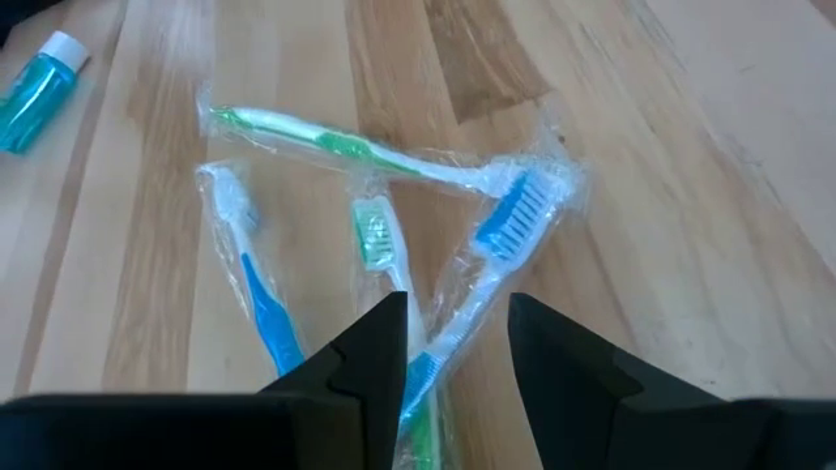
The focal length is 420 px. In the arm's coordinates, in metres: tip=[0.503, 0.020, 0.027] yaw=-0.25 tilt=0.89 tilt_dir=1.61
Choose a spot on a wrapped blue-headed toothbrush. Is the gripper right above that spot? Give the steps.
Wrapped blue-headed toothbrush: at (520, 218)
Where the gripper would land: (485, 338)
Offset right in the picture: about 0.016 m
Offset up in the picture: about 0.038 m
Picture right, in the arm's axes = (cos(yaw), sin(yaw)) = (cos(-0.25), sin(-0.25)) = (0.969, -0.247)
Picture up, in the arm's axes = (-sin(yaw), cos(yaw)) = (0.247, 0.969)
Move = offset right * picture right + offset up * picture up = 0.016 * (0.969, -0.247) + 0.038 * (0.247, 0.969) = (0.025, 0.033) m
Target = tip + move = (0.503, 0.020) + (0.025, 0.033) = (0.528, 0.053) m
Distance to move = sqrt(0.025^2 + 0.033^2) = 0.041 m
Lined up (within 0.02 m)? 0.041 >= 0.02, so no
